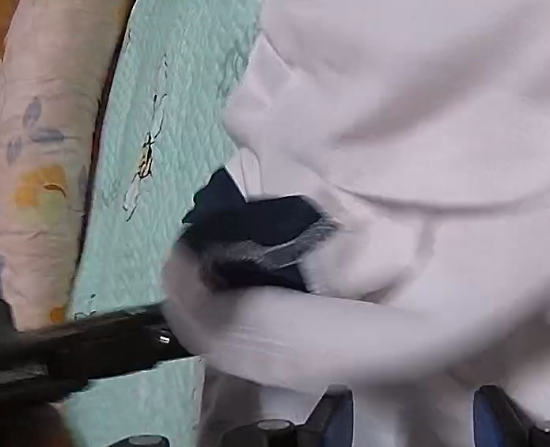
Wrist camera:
In the depth comparison of the point at 201,164 and the floral pillow located at 46,59, the closer one is the point at 201,164.
From where the picture was taken, the point at 464,107 is about 14.1 centimeters away.
Of the point at 187,185 and the point at 129,13, the one farther from the camera is the point at 129,13.
The Euclidean distance from the point at 464,107 to the floral pillow located at 46,59 measures 94.8 centimeters.
The distance from the camera to the point at 307,339 is 15.2 centimeters.
The estimated depth of the point at 108,274 from the camera is 78.5 centimeters.
Along the camera's viewing axis, the point at 204,4 is 58.7 centimeters out.
